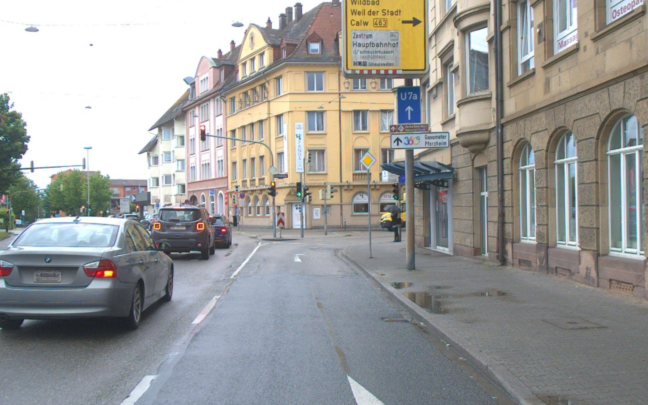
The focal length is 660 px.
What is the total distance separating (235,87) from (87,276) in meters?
61.4

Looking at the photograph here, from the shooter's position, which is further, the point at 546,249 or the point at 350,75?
the point at 350,75

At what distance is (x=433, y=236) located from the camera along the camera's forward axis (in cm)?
2568

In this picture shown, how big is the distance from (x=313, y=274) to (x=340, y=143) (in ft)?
135

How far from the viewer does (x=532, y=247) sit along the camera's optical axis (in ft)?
49.4

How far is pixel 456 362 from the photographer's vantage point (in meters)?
7.21

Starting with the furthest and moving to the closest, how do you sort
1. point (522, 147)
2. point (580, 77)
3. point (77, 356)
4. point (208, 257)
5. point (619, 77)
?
point (208, 257) → point (522, 147) → point (580, 77) → point (619, 77) → point (77, 356)

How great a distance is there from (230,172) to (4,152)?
84.0 ft

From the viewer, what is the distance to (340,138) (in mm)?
57414

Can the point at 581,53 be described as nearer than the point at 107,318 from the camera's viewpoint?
No

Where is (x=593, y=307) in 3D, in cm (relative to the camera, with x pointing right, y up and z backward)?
(413, -153, -1006)

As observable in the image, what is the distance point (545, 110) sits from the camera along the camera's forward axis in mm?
14027

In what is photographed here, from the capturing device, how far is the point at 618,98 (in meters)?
10.9

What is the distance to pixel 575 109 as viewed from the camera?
12.6 m

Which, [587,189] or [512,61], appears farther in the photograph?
[512,61]

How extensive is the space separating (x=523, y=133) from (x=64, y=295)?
37.0 ft

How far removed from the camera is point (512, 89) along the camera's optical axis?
52.8ft

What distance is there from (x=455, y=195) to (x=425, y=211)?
5023 millimetres

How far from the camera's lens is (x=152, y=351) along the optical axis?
24.6 ft

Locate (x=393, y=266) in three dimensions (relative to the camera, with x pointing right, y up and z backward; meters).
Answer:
(1.88, -1.65, -17.84)

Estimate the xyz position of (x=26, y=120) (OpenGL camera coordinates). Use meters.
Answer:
(-22.94, 6.00, -51.55)

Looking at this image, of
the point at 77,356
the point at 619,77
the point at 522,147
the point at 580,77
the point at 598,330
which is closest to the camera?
the point at 77,356

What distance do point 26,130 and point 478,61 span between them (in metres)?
43.1
